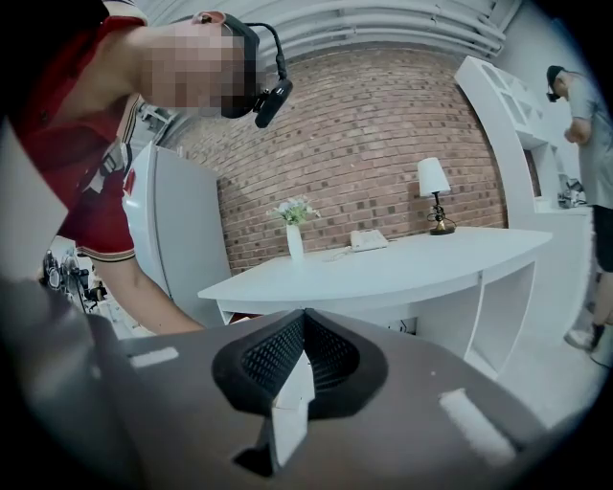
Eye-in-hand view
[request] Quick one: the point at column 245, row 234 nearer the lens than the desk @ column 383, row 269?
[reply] No
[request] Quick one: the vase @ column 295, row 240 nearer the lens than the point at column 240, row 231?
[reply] Yes
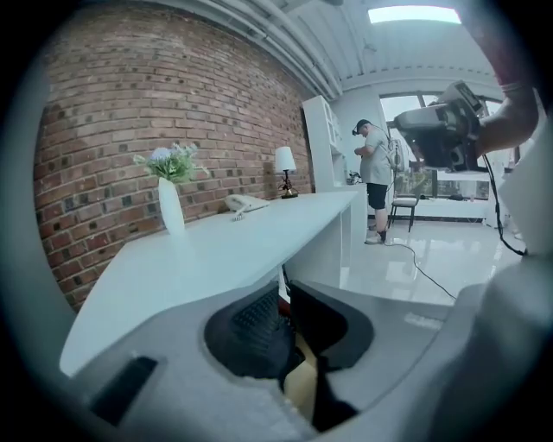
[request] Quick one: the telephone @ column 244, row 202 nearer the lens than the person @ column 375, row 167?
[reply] Yes
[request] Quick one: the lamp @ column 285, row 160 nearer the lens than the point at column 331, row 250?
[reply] No
